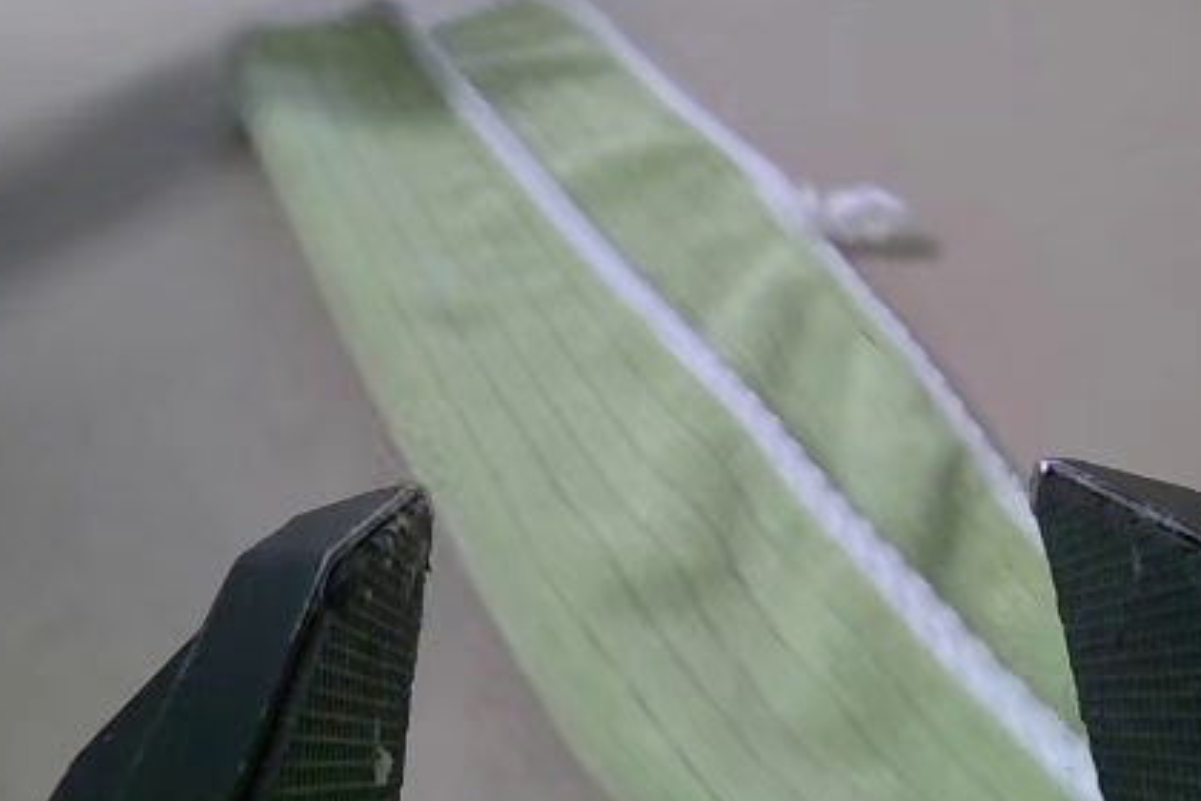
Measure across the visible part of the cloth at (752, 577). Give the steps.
Real size: about 12.3 cm
Opposite edges: (542, 693), (991, 446)
Apparent size = sqrt((991 - 542)^2 + (693 - 446)^2) = 512 px
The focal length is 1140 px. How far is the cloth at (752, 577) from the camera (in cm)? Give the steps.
Depth = focal length * real size / apparent size = 1140 * 12.3 / 512 = 27.4 cm
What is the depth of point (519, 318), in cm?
31.6
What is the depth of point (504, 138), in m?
0.380
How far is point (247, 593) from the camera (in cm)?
7.5
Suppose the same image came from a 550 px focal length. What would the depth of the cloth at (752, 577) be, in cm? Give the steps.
Depth = focal length * real size / apparent size = 550 * 12.3 / 512 = 13.2 cm
